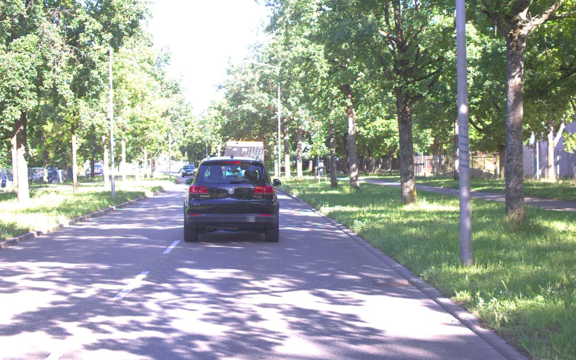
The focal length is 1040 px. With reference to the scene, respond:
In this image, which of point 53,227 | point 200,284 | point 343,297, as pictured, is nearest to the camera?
point 343,297

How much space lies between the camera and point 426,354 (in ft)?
28.1

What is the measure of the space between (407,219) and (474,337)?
1594 cm

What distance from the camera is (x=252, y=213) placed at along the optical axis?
18.8m

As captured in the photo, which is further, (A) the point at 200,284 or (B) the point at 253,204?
(B) the point at 253,204

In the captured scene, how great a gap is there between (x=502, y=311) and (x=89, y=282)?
619 centimetres

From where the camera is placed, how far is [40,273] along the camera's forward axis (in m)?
15.2

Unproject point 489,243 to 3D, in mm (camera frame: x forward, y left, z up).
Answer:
(16841, -3253, -1018)

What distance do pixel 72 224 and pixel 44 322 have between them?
683 inches

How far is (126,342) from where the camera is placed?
891cm

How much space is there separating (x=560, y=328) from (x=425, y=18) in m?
19.2

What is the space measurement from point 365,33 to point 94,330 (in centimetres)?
1896

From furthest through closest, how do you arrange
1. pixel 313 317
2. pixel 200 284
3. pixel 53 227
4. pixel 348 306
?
1. pixel 53 227
2. pixel 200 284
3. pixel 348 306
4. pixel 313 317

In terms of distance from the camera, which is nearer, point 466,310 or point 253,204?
point 466,310

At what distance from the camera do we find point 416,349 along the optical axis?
873 centimetres

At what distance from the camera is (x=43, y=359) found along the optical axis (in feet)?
27.2

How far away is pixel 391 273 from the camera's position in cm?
1478

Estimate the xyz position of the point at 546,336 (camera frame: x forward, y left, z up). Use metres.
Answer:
(8.70, -2.16, -1.30)

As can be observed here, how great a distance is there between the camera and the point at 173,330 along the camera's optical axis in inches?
380

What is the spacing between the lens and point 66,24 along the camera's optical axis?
37.2m

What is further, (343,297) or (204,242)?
(204,242)

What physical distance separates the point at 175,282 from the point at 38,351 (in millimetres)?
4915

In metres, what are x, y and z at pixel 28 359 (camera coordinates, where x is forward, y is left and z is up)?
(8.29, 2.07, -1.42)
